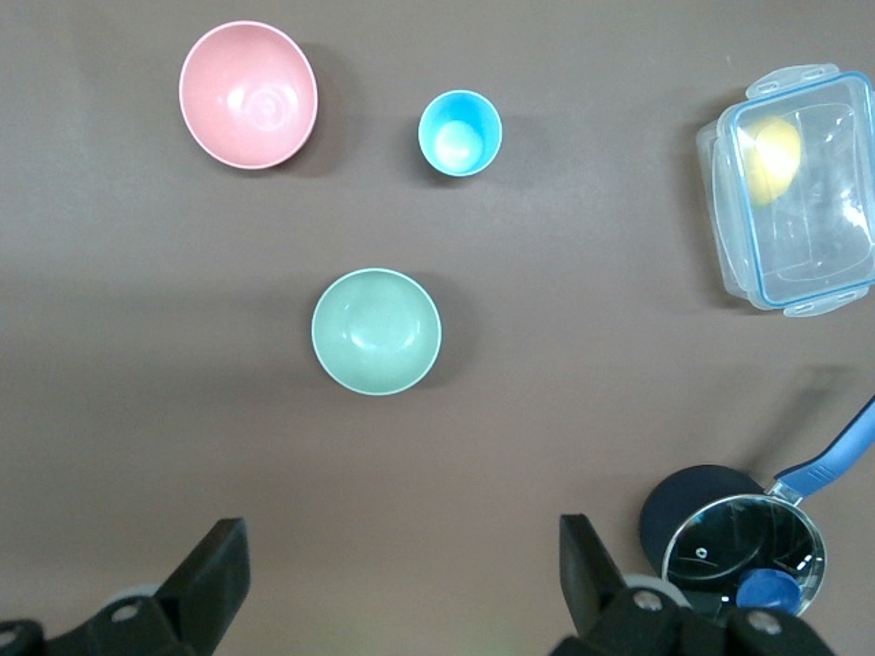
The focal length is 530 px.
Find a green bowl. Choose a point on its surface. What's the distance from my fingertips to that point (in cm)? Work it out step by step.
Where the fingertips would meet: at (406, 522), depth ~ 16.4 cm
Green bowl: at (375, 317), depth ~ 58.9 cm
Forward = object depth - fingertip depth = 58.9 - 16.4 = 42.5 cm
Right of the fingertips ~ -6.2 cm
Down from the fingertips ~ -7.4 cm
Total distance = sqrt(forward**2 + right**2 + down**2) = sqrt(42.5**2 + (-6.2)**2 + (-7.4)**2) = 43.6 cm
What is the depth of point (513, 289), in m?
0.593
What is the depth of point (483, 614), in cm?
67.3
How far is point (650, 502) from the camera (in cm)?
62.9
